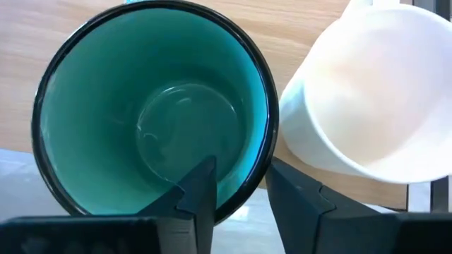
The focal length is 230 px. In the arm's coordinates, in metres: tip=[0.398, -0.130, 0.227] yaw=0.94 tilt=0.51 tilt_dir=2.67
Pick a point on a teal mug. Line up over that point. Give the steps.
Teal mug: pixel (156, 112)
Where the gripper would land: (247, 166)
Offset right in the picture ≈ -0.061 m
Offset up in the picture ≈ 0.035 m
Picture right, in the arm's axes = (cos(yaw), sin(yaw)) = (cos(0.94), sin(0.94)) = (0.590, 0.808)
Picture up, in the arm's axes = (-sin(yaw), cos(yaw)) = (-0.808, 0.590)
Move = offset right × picture right + offset up × picture up = -0.061 × (0.590, 0.808) + 0.035 × (-0.808, 0.590) = (-0.064, -0.029) m
New position = tip + move = (0.398, -0.130) + (-0.064, -0.029) = (0.334, -0.159) m
Length of the move = √((-0.064)² + (-0.029)²) = 0.070 m
Lined up to begin with (within 0.02 m)? 0.070 ≥ 0.02, so no
